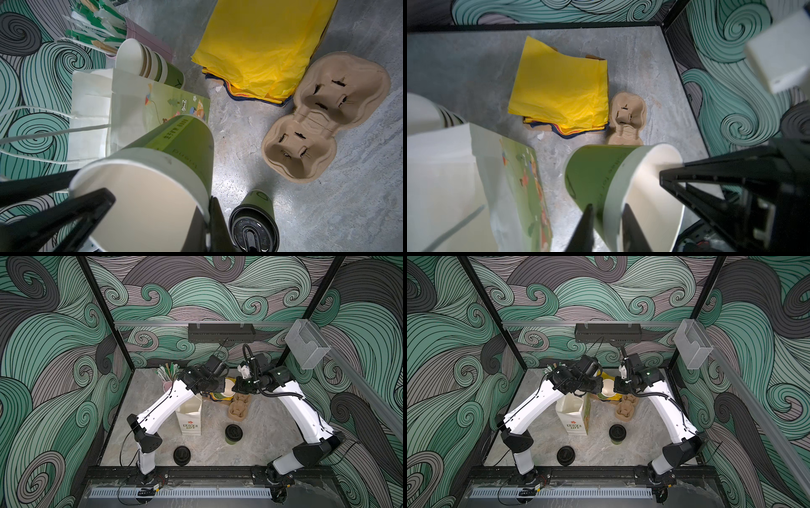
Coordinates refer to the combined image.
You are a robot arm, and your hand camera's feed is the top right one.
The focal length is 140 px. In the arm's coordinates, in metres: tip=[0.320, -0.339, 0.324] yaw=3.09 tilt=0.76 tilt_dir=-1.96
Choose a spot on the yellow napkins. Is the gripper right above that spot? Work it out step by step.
Yellow napkins: at (559, 88)
Going straight down, the gripper lands at: (605, 209)
Gap right in the image ≈ -0.047 m
Gap up in the image ≈ 0.217 m
Image right, in the arm's axes = (cos(yaw), sin(yaw)) = (cos(3.09), sin(3.09)) = (-0.999, 0.052)
Image up, in the arm's axes = (-sin(yaw), cos(yaw)) = (-0.052, -0.999)
Move = gap right × image right + gap up × image up = -0.047 × (-0.999, 0.052) + 0.217 × (-0.052, -0.999) = (0.036, -0.219) m
Goal = tip + move = (0.320, -0.339) + (0.036, -0.219) = (0.356, -0.558) m
Length of the move = √(0.036² + (-0.219)²) = 0.222 m
Lined up (within 0.02 m)? 0.222 ≥ 0.02, so no
